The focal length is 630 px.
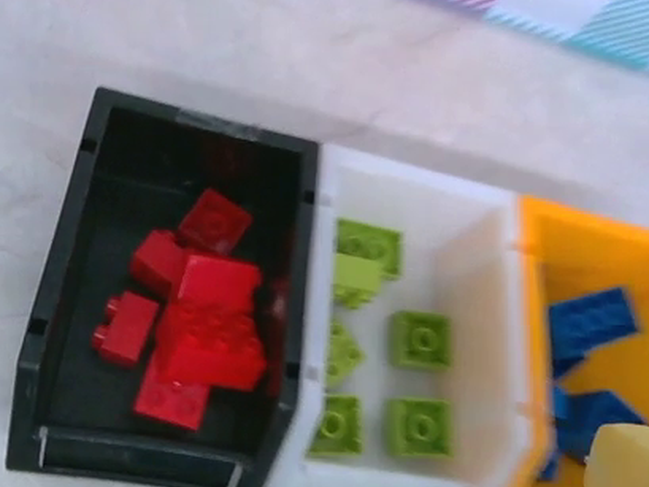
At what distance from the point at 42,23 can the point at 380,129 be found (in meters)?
0.241

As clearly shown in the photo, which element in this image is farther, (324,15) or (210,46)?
(324,15)

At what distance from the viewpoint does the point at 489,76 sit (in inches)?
20.19

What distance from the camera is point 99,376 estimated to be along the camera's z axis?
32.1cm

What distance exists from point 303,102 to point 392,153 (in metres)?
0.073

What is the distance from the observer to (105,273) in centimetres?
34.1

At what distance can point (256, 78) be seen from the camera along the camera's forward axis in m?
0.430

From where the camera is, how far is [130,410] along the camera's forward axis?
0.321 metres

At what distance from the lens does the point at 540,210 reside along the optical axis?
1.219 feet

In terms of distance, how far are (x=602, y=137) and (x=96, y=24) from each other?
1.339ft

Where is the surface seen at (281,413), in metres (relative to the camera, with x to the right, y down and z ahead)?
(-0.019, 0.075, 0.279)

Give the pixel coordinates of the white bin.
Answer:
[470, 240]

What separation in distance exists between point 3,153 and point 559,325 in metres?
0.346

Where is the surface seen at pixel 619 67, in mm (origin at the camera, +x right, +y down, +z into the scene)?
(264, -159, 577)

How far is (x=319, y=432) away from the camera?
13.17 inches

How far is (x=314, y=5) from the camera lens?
474 mm

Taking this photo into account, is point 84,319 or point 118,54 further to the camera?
point 118,54

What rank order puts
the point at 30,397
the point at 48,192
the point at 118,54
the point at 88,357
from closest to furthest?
the point at 30,397 < the point at 88,357 < the point at 48,192 < the point at 118,54
